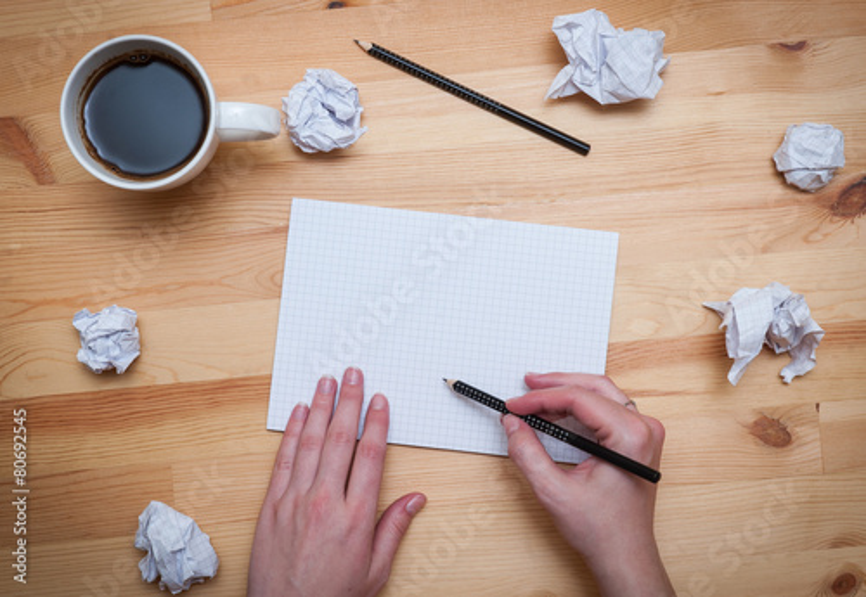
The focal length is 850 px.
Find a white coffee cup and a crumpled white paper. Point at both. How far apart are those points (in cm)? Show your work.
White coffee cup: at (215, 127), depth ~ 48.0 cm
Crumpled white paper: at (607, 59), depth ~ 53.1 cm
Difference across the image ~ 23.6 cm
Depth difference = 53.1 - 48.0 = 5.1 cm
Distance = sqrt(difference across the image**2 + depth difference**2) = sqrt(23.6**2 + 5.1**2) = 24.1 cm
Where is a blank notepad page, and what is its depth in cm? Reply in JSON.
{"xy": [437, 314], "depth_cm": 53.7}
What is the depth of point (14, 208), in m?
0.538
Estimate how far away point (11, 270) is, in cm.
53.7
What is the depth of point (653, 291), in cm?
54.2
